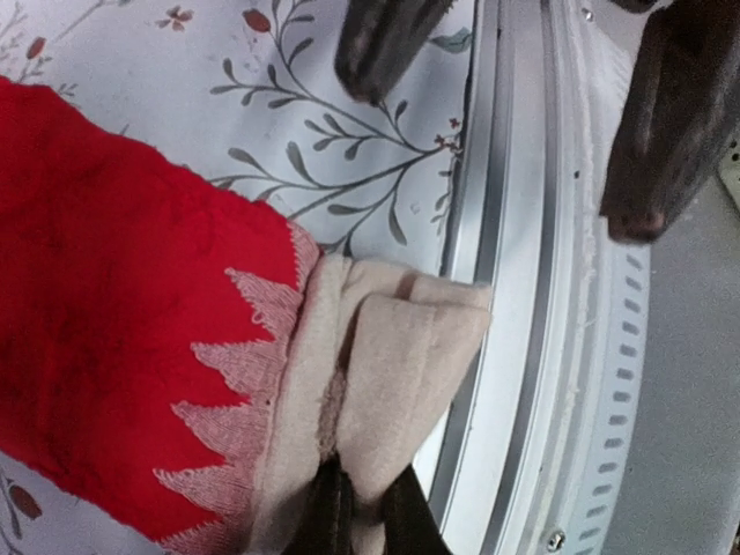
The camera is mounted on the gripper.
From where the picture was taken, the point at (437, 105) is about 125 millimetres away.
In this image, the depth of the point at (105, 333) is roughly 65 millimetres.
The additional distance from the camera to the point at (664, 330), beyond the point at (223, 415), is 101 millimetres.
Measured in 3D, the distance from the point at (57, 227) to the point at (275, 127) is 63 millimetres.
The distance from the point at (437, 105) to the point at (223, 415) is 114 millimetres.
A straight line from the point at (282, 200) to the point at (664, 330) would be 205 millimetres long.
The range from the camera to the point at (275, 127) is 102 millimetres.
